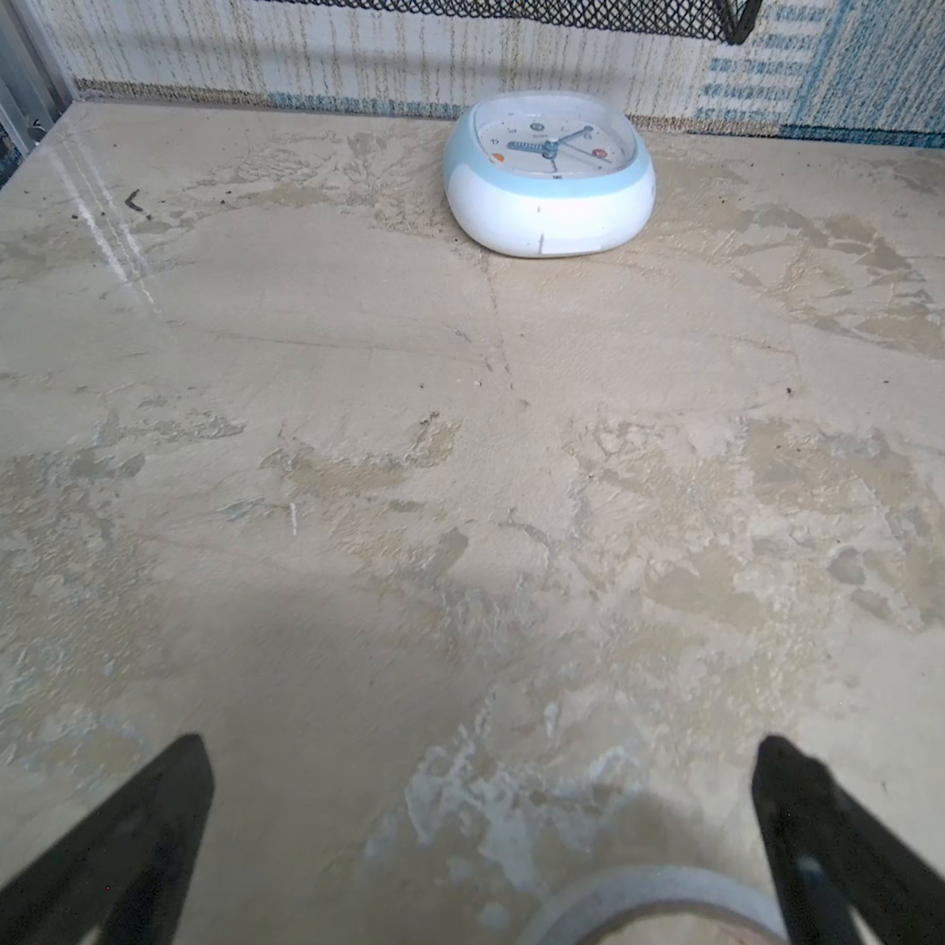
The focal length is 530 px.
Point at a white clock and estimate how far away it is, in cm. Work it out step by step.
Position in the image: (549, 167)
Endpoints: (443, 178), (652, 169)
Size in the image = √((652 − 443)² + (178 − 169)²) = 209 px
Physical size ≈ 10.1 cm
Depth = focal length × physical size / size in the image = 530 × 10.1 / 209 = 25.6 cm
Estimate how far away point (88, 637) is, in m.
0.163
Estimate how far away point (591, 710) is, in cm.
15.9
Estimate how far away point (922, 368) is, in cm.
24.1
